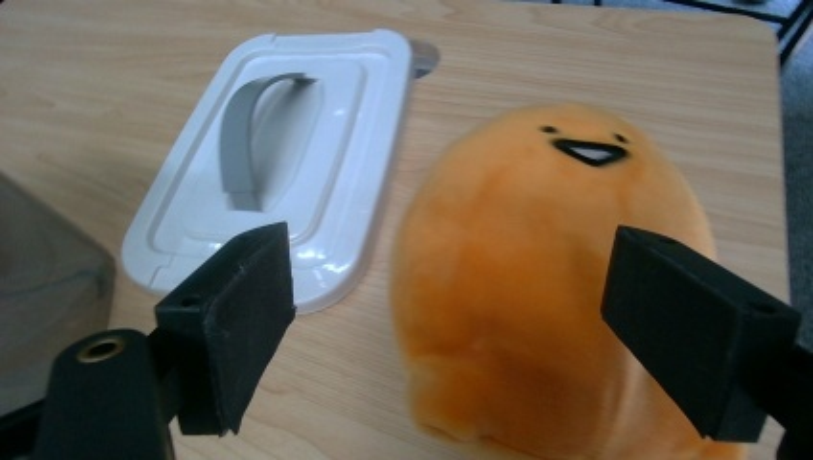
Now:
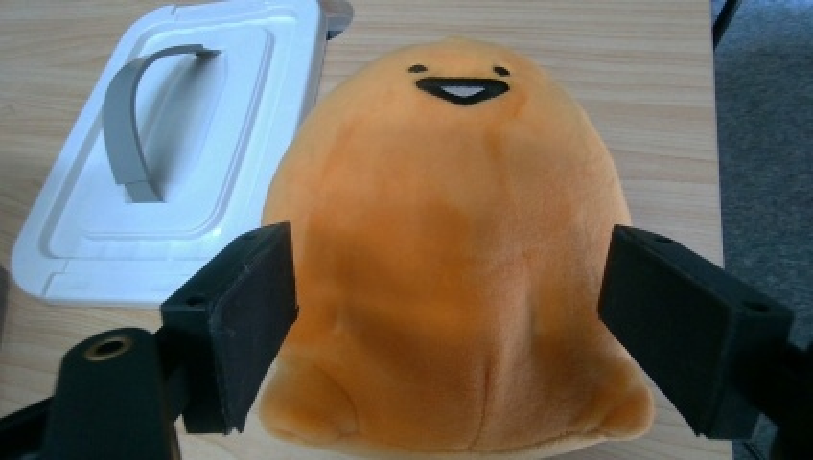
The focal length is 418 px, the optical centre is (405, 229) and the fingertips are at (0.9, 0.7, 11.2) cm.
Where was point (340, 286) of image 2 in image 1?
[485, 309]
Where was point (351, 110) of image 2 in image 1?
[493, 159]
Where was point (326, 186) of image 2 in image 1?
[477, 223]
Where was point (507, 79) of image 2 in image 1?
[627, 147]
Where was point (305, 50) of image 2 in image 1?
[397, 87]
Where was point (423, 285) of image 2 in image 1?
[566, 315]
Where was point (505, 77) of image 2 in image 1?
[624, 145]
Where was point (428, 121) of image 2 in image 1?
[567, 177]
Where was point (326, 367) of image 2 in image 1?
[469, 376]
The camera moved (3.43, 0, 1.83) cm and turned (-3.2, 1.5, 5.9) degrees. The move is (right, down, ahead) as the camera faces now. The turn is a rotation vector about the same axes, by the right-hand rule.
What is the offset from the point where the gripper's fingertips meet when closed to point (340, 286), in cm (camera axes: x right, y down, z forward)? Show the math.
Same point in image 1: (485, 309)
Lens distortion: small
Without the rotation = (485, 309) rotated by (3.2, -1.5, -5.9) degrees = (480, 277)
Parallax in x = 480 - 340 = 140 px
Pixels from centre = 480 - 405 = 75 px
Depth = (focal length * move right - pixels from centre * move ahead) / parallax = (418 * 3.43 - 75 * 1.83) / 140 = (1433.74 - 137.25) / 140 = 1296.49 / 140 = 9.3 cm
Right of the camera = (x - centre x) * depth / focal length = (340 - 405) * 9.3 / 418 = -1.4 cm
Down from the camera = (y - centre y) * depth / focal length = (286 - 229) * 9.3 / 418 = 1.3 cm
From the fingertips = (right, down, depth) - fingertips = (-1.4, 1.3, 9.3) - (0.9, 0.7, 11.2) = (-2.3, 0.6, -1.9) cm
Is that point where the fingertips would close? maybe
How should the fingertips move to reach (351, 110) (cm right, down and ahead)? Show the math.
Same point in image 1: (493, 159)
Lens distortion: small
Without the rotation = (493, 159) rotated by (3.2, -1.5, -5.9) degrees = (474, 127)
Parallax in x = 474 - 351 = 123 px
Pixels from centre = 474 - 405 = 69 px
Depth = (focal length * move right - pixels from centre * move ahead) / parallax = (418 * 3.43 - 69 * 1.83) / 123 = (1433.74 - 126.27) / 123 = 1307.47 / 123 = 10.6 cm
Right of the camera = (x - centre x) * depth / focal length = (351 - 405) * 10.6 / 418 = -1.4 cm
Down from the camera = (y - centre y) * depth / focal length = (110 - 229) * 10.6 / 418 = -3.0 cm
From the fingertips = (right, down, depth) - fingertips = (-1.4, -3.0, 10.6) - (0.9, 0.7, 11.2) = (-2.3, -3.7, -0.6) cm
Is that point where the fingertips would close? no
